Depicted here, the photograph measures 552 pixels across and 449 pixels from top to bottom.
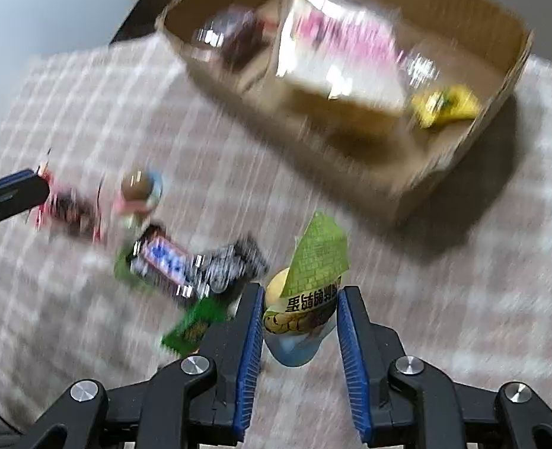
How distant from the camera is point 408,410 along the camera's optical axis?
2.62 inches

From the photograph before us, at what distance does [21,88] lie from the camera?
417 millimetres

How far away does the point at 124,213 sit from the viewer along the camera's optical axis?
272 millimetres

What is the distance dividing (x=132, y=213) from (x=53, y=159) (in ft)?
0.509

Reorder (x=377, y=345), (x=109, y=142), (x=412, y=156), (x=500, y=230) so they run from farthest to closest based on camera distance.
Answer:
(x=109, y=142) → (x=412, y=156) → (x=500, y=230) → (x=377, y=345)

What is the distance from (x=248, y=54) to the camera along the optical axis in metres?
0.290

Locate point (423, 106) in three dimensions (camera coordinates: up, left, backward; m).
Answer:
(0.079, -0.099, -0.223)

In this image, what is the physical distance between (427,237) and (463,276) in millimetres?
34

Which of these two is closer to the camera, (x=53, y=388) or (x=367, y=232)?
(x=367, y=232)

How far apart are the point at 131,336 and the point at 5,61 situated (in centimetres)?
47.7

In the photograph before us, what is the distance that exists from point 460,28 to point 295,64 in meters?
0.149

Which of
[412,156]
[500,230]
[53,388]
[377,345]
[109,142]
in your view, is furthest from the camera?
[109,142]

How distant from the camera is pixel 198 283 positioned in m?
0.225

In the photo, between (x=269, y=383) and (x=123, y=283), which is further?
(x=123, y=283)

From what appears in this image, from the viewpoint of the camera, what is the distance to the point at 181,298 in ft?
0.747

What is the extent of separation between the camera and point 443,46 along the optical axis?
0.244 metres

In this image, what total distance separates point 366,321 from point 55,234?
12.27 inches

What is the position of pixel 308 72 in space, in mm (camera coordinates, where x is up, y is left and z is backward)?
(84, -17, -189)

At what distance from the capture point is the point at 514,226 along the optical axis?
19.9 cm

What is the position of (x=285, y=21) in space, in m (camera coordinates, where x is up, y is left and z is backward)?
(0.127, -0.005, -0.204)

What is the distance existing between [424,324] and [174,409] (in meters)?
0.174

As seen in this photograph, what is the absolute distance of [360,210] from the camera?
0.763ft

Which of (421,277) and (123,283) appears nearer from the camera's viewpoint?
(421,277)
